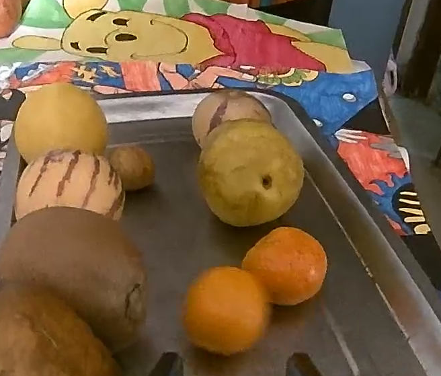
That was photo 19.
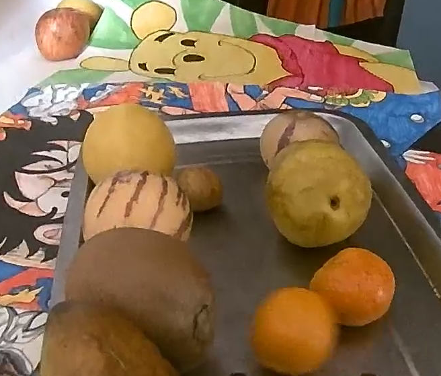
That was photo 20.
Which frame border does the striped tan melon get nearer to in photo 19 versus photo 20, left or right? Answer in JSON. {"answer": "left"}
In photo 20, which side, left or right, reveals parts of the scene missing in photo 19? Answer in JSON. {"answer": "left"}
